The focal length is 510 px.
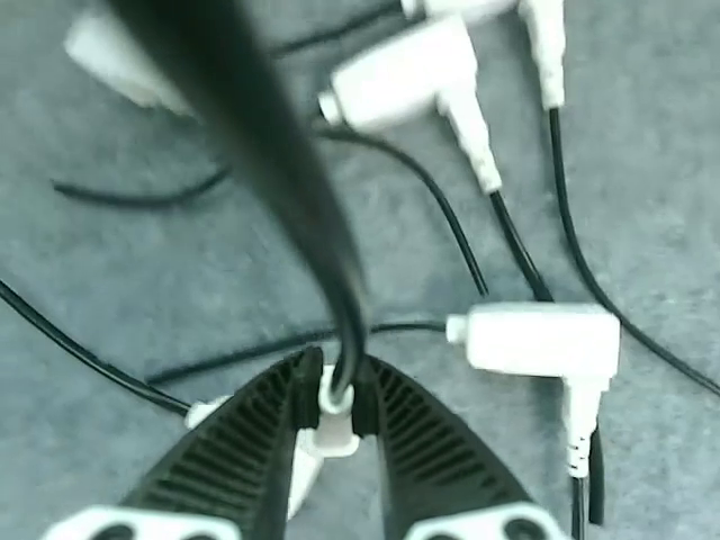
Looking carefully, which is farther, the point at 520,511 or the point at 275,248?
the point at 275,248

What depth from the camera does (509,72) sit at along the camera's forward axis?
193 millimetres

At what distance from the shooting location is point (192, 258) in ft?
0.70

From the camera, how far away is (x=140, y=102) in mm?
204

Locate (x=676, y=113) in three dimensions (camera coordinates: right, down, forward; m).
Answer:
(0.110, -0.057, 0.185)

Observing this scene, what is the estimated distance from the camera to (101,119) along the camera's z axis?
21.7cm

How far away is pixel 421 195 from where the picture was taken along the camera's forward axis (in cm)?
19.9

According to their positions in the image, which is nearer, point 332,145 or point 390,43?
point 390,43

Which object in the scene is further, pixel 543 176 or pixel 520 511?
pixel 543 176

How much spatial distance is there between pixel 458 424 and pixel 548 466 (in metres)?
0.12

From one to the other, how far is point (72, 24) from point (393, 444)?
0.748 feet

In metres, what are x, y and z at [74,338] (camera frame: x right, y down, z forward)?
(-0.131, 0.030, 0.224)

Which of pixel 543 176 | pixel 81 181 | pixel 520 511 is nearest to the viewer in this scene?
pixel 520 511

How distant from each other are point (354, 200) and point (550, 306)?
0.08m

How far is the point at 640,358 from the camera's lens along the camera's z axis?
190 mm

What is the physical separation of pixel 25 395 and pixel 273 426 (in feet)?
0.63

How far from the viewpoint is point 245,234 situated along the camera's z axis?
210 millimetres

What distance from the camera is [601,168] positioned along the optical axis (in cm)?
19.0

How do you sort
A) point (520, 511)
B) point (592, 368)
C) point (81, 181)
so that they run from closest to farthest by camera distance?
1. point (520, 511)
2. point (592, 368)
3. point (81, 181)

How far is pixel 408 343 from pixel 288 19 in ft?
0.46

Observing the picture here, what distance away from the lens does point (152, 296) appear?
0.22 meters

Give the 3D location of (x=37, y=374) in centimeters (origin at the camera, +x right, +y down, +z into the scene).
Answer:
(-15.0, 4.6, 22.7)

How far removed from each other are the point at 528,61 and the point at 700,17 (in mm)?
63
